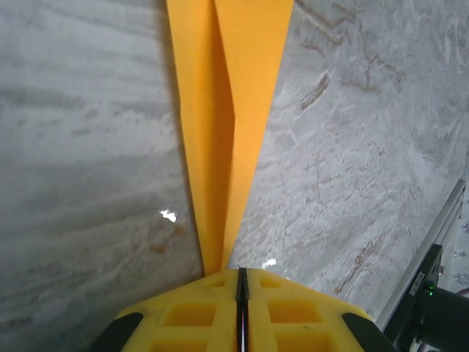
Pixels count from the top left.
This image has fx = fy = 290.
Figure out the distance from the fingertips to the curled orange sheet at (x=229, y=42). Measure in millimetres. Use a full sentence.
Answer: The distance from the fingertips to the curled orange sheet at (x=229, y=42) is 73 millimetres.
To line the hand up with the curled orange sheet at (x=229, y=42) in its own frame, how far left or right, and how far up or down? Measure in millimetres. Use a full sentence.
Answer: The sideways and vertical offset from the gripper's axis to the curled orange sheet at (x=229, y=42) is 4 millimetres to the left and 71 millimetres up.
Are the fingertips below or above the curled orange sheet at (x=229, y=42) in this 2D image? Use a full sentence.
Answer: The fingertips appear below the curled orange sheet at (x=229, y=42) in the 2D image.
